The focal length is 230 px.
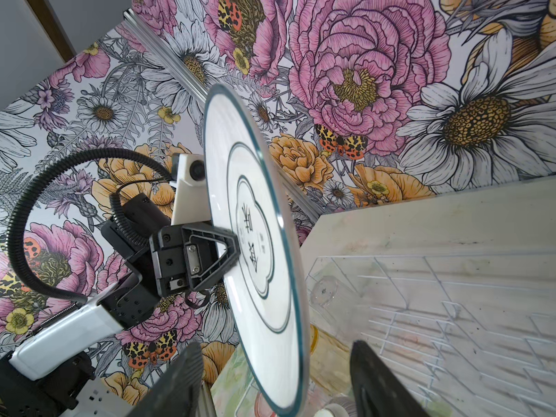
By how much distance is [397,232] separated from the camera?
568 millimetres

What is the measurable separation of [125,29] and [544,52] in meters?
1.041

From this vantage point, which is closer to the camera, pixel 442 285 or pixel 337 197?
pixel 442 285

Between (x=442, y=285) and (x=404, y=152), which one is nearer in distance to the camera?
(x=442, y=285)

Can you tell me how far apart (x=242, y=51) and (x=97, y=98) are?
0.486 metres

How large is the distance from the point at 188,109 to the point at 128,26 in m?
0.292

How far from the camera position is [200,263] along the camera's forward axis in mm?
231

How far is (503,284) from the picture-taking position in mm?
336

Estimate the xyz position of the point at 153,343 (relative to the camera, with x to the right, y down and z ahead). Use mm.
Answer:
(-406, 411, 735)

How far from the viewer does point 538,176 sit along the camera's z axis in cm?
42.3

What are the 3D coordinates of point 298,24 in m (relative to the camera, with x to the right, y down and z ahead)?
(0.042, -0.352, 0.497)

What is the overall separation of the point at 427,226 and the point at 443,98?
238mm

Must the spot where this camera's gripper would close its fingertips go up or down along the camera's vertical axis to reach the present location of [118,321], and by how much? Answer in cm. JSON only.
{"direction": "down", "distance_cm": 8.8}

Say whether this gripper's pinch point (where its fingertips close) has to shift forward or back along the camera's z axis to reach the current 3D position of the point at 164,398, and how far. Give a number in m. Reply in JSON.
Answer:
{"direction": "back", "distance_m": 0.030}

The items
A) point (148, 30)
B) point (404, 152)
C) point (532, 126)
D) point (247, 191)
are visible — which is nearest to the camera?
point (247, 191)

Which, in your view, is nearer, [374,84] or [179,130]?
[374,84]

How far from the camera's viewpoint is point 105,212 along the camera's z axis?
0.719 metres

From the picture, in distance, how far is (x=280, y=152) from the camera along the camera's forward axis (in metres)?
0.883

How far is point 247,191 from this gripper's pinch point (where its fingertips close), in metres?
0.088

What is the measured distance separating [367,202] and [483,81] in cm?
43.7

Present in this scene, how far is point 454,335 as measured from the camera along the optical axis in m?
0.336

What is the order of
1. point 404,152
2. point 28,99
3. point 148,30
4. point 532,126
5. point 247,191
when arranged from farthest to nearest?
point 148,30 → point 28,99 → point 404,152 → point 532,126 → point 247,191

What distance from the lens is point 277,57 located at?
58.5 cm

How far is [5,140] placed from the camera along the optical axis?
2.113 ft

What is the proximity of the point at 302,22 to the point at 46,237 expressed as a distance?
84.4 cm

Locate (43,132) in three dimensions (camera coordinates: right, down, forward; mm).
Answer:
(-679, -206, 681)

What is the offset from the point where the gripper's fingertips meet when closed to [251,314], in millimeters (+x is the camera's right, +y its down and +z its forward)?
(-20, 28, 100)
